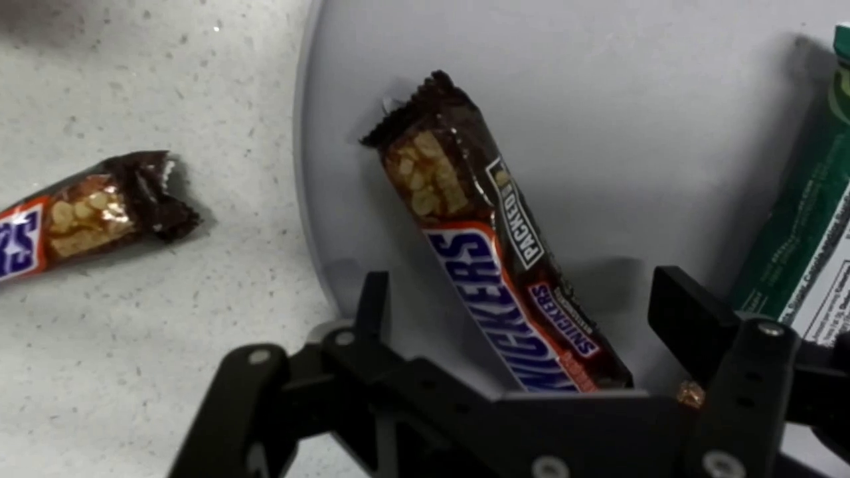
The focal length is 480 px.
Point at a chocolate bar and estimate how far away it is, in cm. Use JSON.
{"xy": [453, 181], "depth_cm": 14.2}
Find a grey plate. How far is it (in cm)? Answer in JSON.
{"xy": [641, 97], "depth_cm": 15.3}
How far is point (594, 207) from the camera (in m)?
0.164
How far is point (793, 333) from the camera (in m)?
0.109
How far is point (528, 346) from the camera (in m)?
0.153
